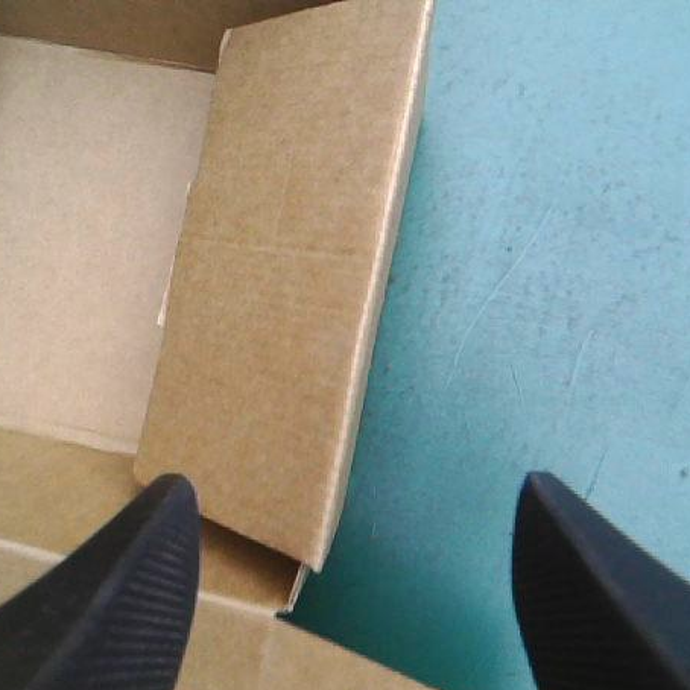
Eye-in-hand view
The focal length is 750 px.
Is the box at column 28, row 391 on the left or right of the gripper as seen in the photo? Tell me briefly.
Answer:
Left!
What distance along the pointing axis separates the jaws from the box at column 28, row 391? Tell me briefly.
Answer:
20.1 cm or so.
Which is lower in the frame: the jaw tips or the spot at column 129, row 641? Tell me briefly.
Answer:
In the frame, the spot at column 129, row 641 appears lower than the jaw tips.
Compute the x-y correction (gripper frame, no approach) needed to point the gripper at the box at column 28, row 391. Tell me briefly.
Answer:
Go 14.2 cm left and 7.1 cm down.
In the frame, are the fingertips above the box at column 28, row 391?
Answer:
No.
